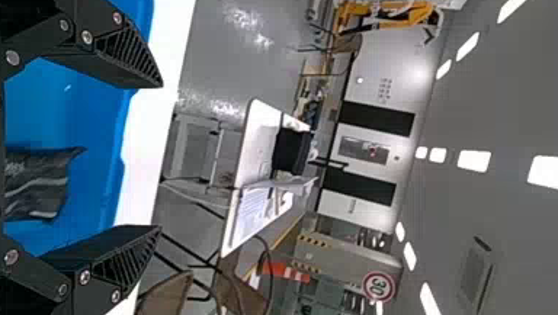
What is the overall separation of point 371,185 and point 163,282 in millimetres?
8556

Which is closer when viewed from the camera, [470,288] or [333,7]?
[470,288]

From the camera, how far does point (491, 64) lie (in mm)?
4909

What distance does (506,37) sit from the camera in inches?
182.07

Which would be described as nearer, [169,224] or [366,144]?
[169,224]

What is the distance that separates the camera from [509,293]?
3008mm

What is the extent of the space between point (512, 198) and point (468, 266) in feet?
3.496

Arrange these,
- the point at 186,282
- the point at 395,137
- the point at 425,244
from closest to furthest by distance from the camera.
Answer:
the point at 186,282 < the point at 425,244 < the point at 395,137

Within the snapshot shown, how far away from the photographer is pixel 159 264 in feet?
6.985

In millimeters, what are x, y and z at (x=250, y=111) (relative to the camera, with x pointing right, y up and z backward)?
(-102, 166, -1122)

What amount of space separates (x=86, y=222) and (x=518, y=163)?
4154mm

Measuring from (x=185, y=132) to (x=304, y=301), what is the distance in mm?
10238

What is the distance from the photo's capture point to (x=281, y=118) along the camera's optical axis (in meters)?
1.510

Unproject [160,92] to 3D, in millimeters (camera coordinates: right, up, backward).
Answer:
(-202, 112, -529)

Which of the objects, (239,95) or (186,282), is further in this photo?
(239,95)

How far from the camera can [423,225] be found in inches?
254.33

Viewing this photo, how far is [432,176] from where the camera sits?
6.724m

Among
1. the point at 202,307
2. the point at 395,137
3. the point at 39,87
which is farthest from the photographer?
the point at 395,137

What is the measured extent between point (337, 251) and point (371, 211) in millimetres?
2228

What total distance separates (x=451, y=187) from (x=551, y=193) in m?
2.672

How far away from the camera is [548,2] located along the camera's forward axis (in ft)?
12.058

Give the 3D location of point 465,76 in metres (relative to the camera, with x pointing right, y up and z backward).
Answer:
(3.577, 1.566, -6.097)

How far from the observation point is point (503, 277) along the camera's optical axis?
3164 millimetres
